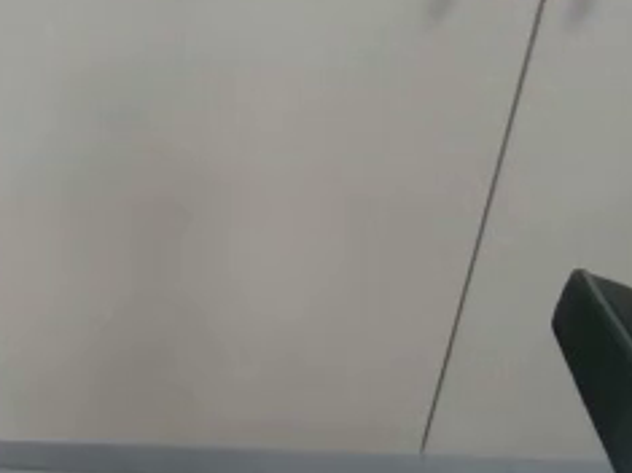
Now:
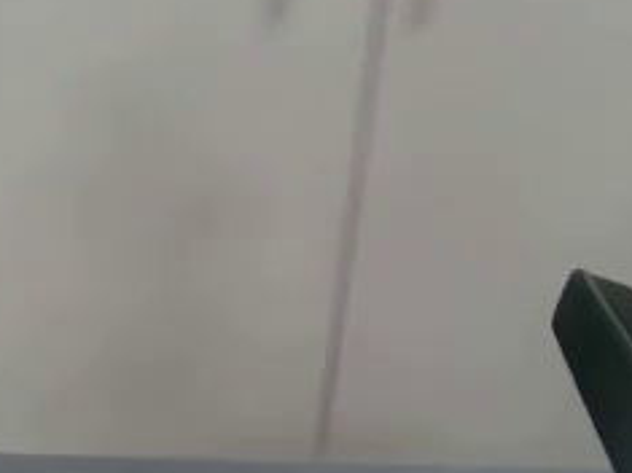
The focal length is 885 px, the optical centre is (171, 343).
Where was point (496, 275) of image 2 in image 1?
[624, 271]
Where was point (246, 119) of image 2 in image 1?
[398, 113]
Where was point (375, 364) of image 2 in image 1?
[493, 359]
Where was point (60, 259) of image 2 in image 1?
[193, 251]
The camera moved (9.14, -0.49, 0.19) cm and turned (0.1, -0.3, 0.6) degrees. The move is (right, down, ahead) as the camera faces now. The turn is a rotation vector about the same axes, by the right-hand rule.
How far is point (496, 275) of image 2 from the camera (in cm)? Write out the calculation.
Match in image 1: (624, 271)
Lens distortion: small
Without the rotation = (624, 271) rotated by (-0.1, 0.3, -0.6) degrees = (629, 268)
Shift in x = 629 - 496 = 133 px
Pixels from centre = 629 - 171 = 458 px
Depth = (focal length * move right - pixels from centre * move ahead) / shift = (885 * 9.14 - 458 * 0.19) / 133 = (8088.9 - 87.02) / 133 = 8001.88 / 133 = 60.2 cm
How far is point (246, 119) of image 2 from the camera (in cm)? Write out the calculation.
Match in image 1: (398, 113)
Lens distortion: small
Without the rotation = (398, 113) rotated by (-0.1, 0.3, -0.6) degrees = (400, 112)
Shift in x = 400 - 246 = 154 px
Pixels from centre = 400 - 171 = 229 px
Depth = (focal length * move right - pixels from centre * move ahead) / shift = (885 * 9.14 - 229 * 0.19) / 154 = (8088.9 - 43.51) / 154 = 8045.39 / 154 = 52.2 cm
